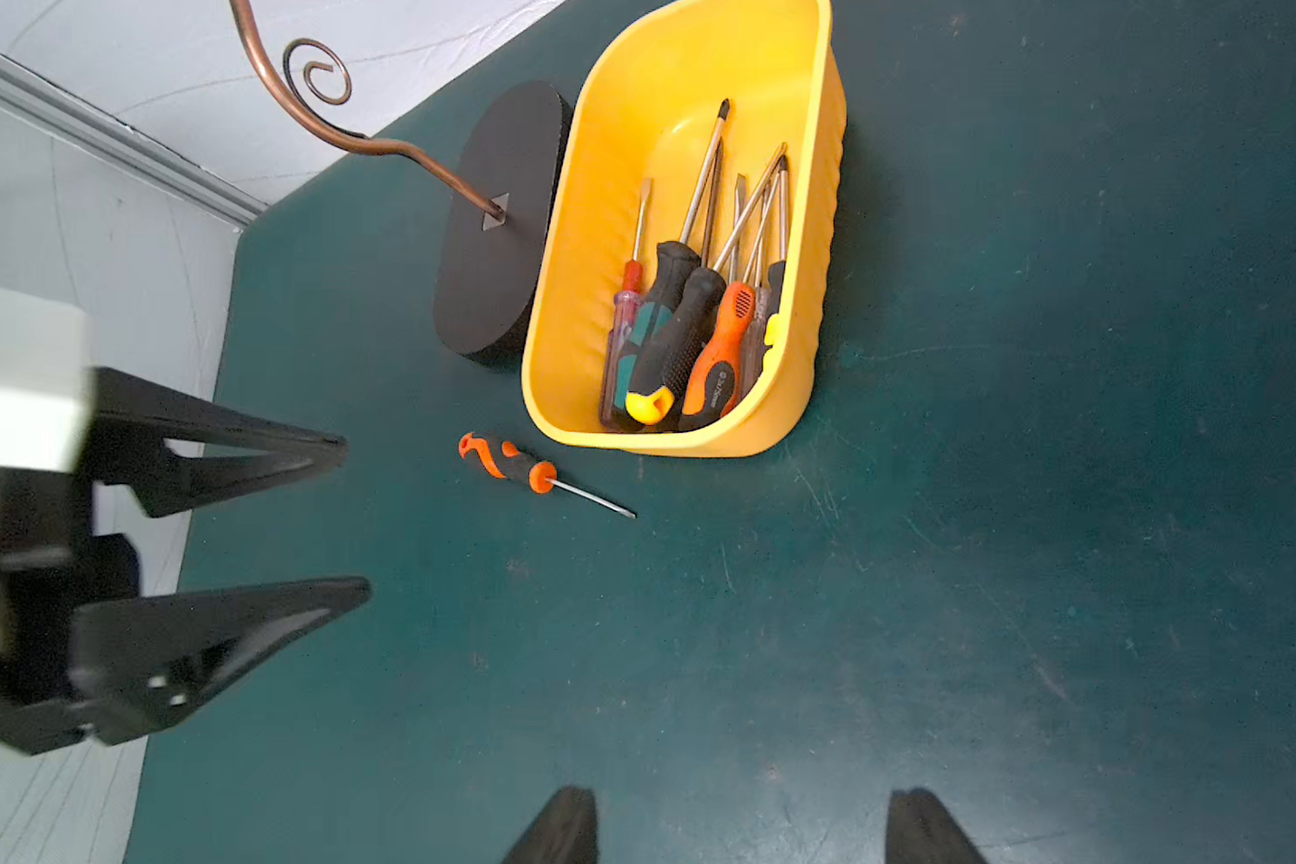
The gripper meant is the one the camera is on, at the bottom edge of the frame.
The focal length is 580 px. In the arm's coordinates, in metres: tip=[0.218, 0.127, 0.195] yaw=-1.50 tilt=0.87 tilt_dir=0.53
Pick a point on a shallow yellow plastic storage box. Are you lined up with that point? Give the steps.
Shallow yellow plastic storage box: pixel (742, 43)
Where the gripper would land if it went straight down: (919, 742)
Error right in the picture ~ -0.064 m
Error up in the picture ~ 0.369 m
Picture right, in the arm's axes = (cos(yaw), sin(yaw)) = (cos(-1.50), sin(-1.50)) = (0.071, -0.997)
Picture up, in the arm's axes = (-sin(yaw), cos(yaw)) = (0.997, 0.071)
Move = error right * picture right + error up * picture up = -0.064 * (0.071, -0.997) + 0.369 * (0.997, 0.071) = (0.363, 0.090) m
New position = tip + move = (0.218, 0.127) + (0.363, 0.090) = (0.581, 0.217) m
Distance to move = sqrt(0.363**2 + 0.090**2) = 0.374 m
Lined up (within 0.02 m)? 0.374 >= 0.02, so no
